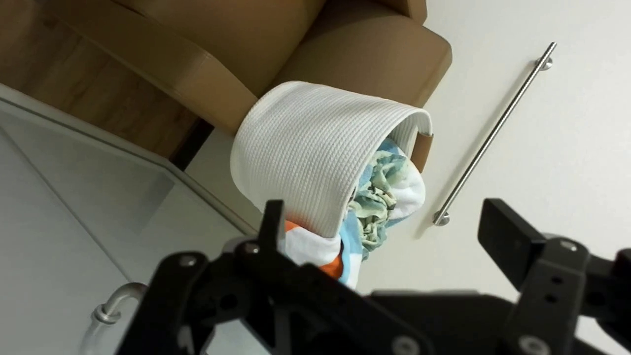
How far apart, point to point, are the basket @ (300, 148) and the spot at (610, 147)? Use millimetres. It's about 942 mm.
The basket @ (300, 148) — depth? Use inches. Around 28.0 in.
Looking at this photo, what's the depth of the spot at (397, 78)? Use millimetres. Around 1114 mm.
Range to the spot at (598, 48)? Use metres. About 1.110 m from the camera.
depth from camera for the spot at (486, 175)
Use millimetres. It's roughly 1140 mm from the lens.
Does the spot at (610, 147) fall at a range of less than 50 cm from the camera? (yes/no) no
